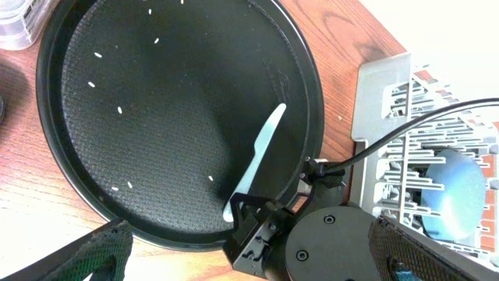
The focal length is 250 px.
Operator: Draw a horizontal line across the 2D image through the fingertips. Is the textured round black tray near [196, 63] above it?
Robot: yes
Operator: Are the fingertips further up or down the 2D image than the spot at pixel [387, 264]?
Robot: up
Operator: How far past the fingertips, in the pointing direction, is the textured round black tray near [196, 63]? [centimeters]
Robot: 25.4 cm
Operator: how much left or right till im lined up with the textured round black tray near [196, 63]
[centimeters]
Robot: 6.8 cm left
